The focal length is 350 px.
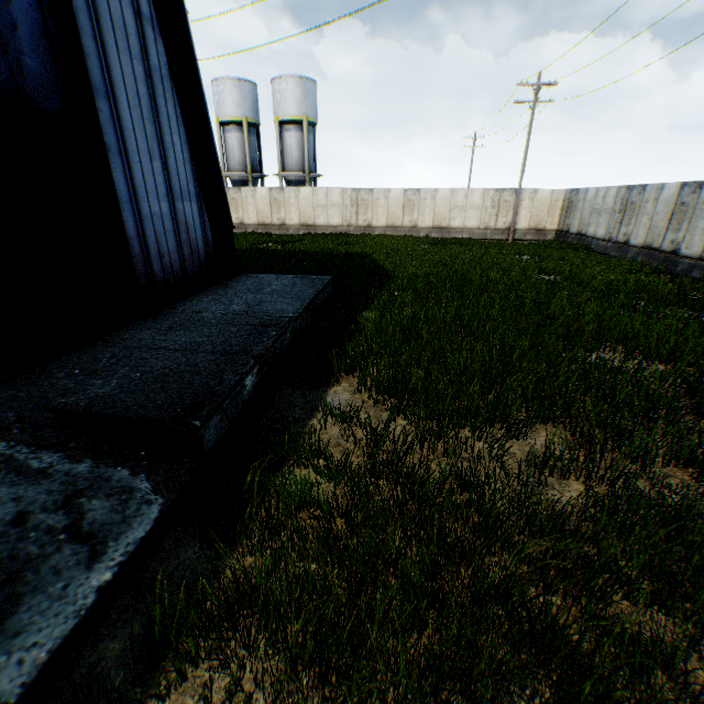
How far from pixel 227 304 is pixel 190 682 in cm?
716

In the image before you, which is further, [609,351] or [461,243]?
[461,243]

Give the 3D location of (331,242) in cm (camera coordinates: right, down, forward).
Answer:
(-133, -714, 2297)

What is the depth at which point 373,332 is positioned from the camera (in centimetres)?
739

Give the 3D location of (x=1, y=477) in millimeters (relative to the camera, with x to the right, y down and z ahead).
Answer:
(-3373, 1213, 3389)

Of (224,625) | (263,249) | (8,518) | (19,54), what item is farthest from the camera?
(263,249)

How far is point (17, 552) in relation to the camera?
2.86m

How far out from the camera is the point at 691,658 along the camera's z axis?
2.54m

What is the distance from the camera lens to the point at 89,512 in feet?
10.8

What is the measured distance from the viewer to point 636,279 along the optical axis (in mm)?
12219

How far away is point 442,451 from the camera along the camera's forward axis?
4598 mm

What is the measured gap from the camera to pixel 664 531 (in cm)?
339

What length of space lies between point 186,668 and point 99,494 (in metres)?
1.88

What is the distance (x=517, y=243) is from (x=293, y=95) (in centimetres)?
2365

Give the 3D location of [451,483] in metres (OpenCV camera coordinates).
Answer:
(1.08, 1.42, 3.81)

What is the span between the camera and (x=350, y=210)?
94.4 feet

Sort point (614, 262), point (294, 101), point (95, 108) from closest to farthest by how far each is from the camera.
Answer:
point (95, 108)
point (614, 262)
point (294, 101)

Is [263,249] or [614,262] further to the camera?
[263,249]

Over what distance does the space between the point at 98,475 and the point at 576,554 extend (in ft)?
15.5

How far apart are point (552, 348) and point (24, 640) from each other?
8243mm

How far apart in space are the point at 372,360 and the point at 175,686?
4.67 m

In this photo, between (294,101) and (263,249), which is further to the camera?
(294,101)

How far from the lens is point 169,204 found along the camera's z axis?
8.50m
